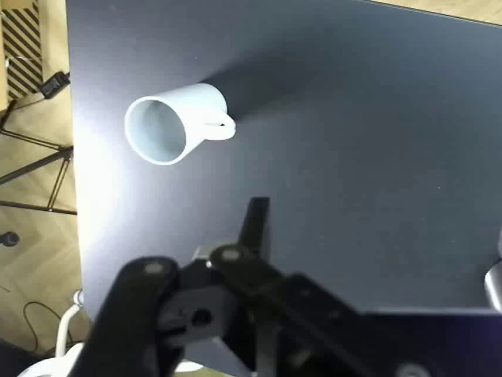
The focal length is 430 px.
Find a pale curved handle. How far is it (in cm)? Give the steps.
Location: (220, 130)
Endpoints: (219, 111), (219, 139)
Span in the image = 139 - 111 = 28 px
Physical span ~ 3.8 cm
Depth = focal length * physical span / span in the image = 430 * 3.8 / 28 = 58.4 cm
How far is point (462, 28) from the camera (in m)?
0.504
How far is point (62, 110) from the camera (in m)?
1.692
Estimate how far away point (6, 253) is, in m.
2.081
